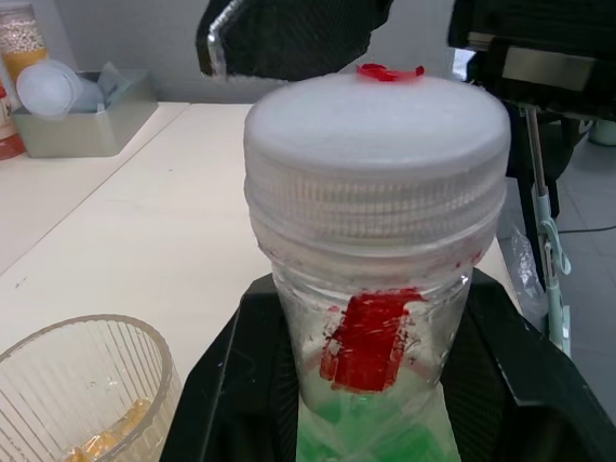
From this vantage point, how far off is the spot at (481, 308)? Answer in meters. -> I'd say 0.066 meters.
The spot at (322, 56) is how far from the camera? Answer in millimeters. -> Around 81 millimeters.
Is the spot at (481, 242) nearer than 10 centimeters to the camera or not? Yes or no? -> yes
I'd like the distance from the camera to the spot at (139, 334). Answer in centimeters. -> 16.8 centimeters or so.
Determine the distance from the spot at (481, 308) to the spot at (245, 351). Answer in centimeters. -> I'd say 3.7 centimeters.
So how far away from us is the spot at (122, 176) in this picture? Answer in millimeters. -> 474 millimeters or so.
